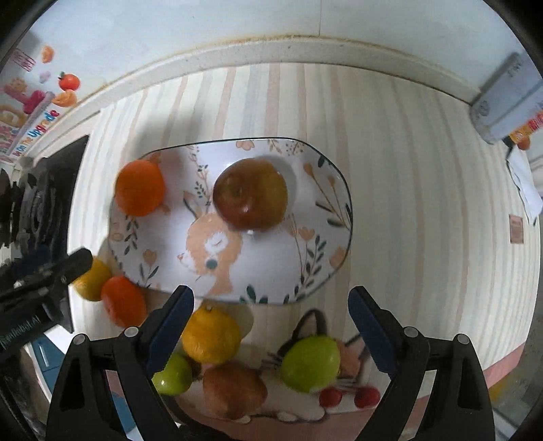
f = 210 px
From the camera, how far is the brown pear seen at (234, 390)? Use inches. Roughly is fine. 6 inches
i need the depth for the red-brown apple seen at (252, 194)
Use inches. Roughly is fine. 6 inches
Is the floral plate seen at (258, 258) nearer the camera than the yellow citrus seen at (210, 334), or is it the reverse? the yellow citrus
